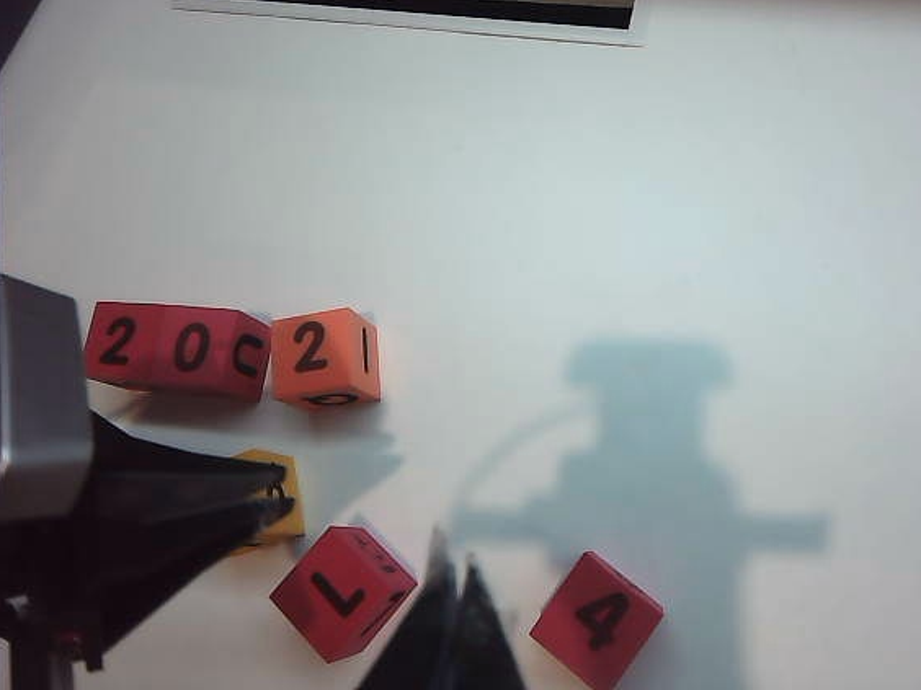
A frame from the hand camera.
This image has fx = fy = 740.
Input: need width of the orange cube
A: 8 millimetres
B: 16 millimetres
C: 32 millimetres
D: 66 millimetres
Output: D
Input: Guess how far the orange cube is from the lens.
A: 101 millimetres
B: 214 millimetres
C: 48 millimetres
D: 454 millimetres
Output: D
